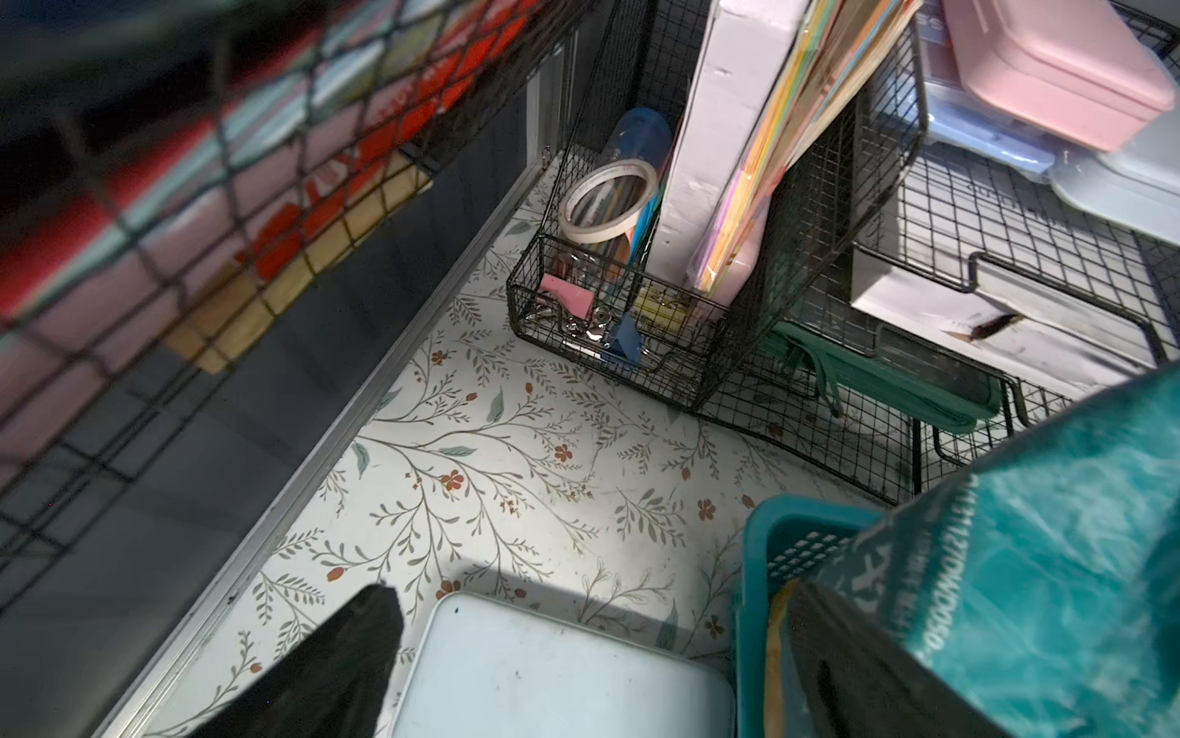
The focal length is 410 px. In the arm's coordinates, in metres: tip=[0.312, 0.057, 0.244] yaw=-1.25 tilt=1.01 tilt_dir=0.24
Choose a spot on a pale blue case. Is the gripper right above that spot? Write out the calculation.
Pale blue case: at (562, 670)
Spot straight below the gripper: (548, 621)
Offset right in the picture ~ 0.010 m
Offset up in the picture ~ -0.026 m
Picture right, in the arm's axes = (cos(yaw), sin(yaw)) = (cos(-1.25), sin(-1.25)) = (0.315, -0.949)
Picture up, in the arm's axes = (-sin(yaw), cos(yaw)) = (0.949, 0.315)
Move = offset right * picture right + offset up * picture up = 0.010 * (0.315, -0.949) + (-0.026) * (0.949, 0.315) = (-0.022, -0.018) m
New position = tip + move = (0.312, 0.057) + (-0.022, -0.018) = (0.290, 0.039) m
Length of the move = sqrt((-0.022)**2 + (-0.018)**2) = 0.028 m
Lined up (within 0.02 m)? 0.028 >= 0.02, so no
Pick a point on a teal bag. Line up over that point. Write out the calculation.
Teal bag: at (1053, 542)
Spot straight below the gripper: (548, 621)
Offset right in the picture ~ 0.122 m
Offset up in the picture ~ 0.013 m
Picture right, in the arm's axes = (cos(yaw), sin(yaw)) = (cos(-1.25), sin(-1.25)) = (0.315, -0.949)
Picture up, in the arm's axes = (-sin(yaw), cos(yaw)) = (0.949, 0.315)
Move = offset right * picture right + offset up * picture up = 0.122 * (0.315, -0.949) + 0.013 * (0.949, 0.315) = (0.051, -0.112) m
New position = tip + move = (0.312, 0.057) + (0.051, -0.112) = (0.363, -0.055) m
Length of the move = sqrt(0.051**2 + (-0.112)**2) = 0.123 m
Lined up before moving (within 0.02 m)? 0.123 >= 0.02, so no
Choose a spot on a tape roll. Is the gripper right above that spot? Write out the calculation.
Tape roll: at (611, 202)
Spot straight below the gripper: (548, 621)
Offset right in the picture ~ 0.039 m
Offset up in the picture ~ 0.311 m
Picture right, in the arm's axes = (cos(yaw), sin(yaw)) = (cos(-1.25), sin(-1.25)) = (0.315, -0.949)
Picture up, in the arm's axes = (-sin(yaw), cos(yaw)) = (0.949, 0.315)
Move = offset right * picture right + offset up * picture up = 0.039 * (0.315, -0.949) + 0.311 * (0.949, 0.315) = (0.307, 0.061) m
New position = tip + move = (0.312, 0.057) + (0.307, 0.061) = (0.619, 0.118) m
Length of the move = sqrt(0.307**2 + 0.061**2) = 0.313 m
Lined up (within 0.02 m)? 0.313 >= 0.02, so no
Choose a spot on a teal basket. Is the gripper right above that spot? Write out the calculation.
Teal basket: at (761, 531)
Spot straight below the gripper: (548, 621)
Offset right in the picture ~ 0.118 m
Offset up in the picture ~ 0.041 m
Picture right, in the arm's axes = (cos(yaw), sin(yaw)) = (cos(-1.25), sin(-1.25)) = (0.315, -0.949)
Picture up, in the arm's axes = (-sin(yaw), cos(yaw)) = (0.949, 0.315)
Move = offset right * picture right + offset up * picture up = 0.118 * (0.315, -0.949) + 0.041 * (0.949, 0.315) = (0.076, -0.099) m
New position = tip + move = (0.312, 0.057) + (0.076, -0.099) = (0.388, -0.042) m
Length of the move = sqrt(0.076**2 + (-0.099)**2) = 0.125 m
Lined up (within 0.02 m)? 0.125 >= 0.02, so no
